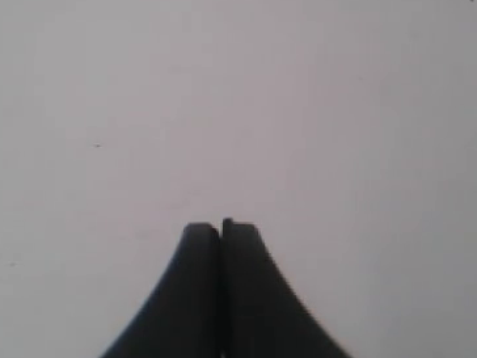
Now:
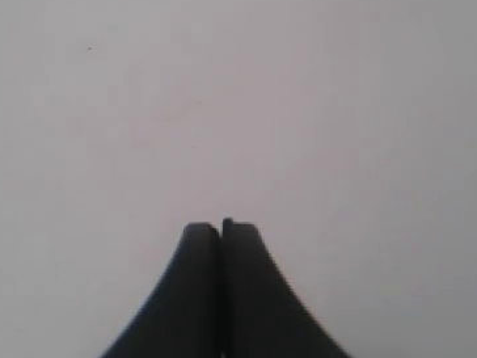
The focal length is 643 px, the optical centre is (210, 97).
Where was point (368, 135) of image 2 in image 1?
[351, 214]
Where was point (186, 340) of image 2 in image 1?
on the gripper
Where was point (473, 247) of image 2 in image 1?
[448, 315]
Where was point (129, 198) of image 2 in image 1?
[140, 286]
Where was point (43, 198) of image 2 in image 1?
[64, 290]
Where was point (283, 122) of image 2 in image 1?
[275, 206]
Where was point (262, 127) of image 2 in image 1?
[256, 212]
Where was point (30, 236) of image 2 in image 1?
[55, 327]
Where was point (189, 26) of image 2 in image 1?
[186, 119]
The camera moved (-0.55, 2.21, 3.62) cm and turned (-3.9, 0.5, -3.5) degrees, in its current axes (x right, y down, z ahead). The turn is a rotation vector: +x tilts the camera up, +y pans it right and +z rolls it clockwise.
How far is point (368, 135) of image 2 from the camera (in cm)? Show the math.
In image 1: (351, 214)
Lens distortion: small
Corrected for the turn = (351, 214) rotated by (3.9, -0.5, 3.5) degrees = (338, 177)
Shift in y = 177 − 135 = 42 px
Pixels from centre = 177 − 97 = 80 px
Depth = (focal length × move down − pixels from centre × move ahead) ÷ shift = (643 × 2.21 − 80 × 3.62) ÷ 42 = (1421.03 − 289.6) ÷ 42 = 1131.43 ÷ 42 = 26.9 cm
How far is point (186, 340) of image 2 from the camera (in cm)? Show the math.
In image 1: it moves with the camera, so can't triangulate
Depth ≈ 7.8 cm
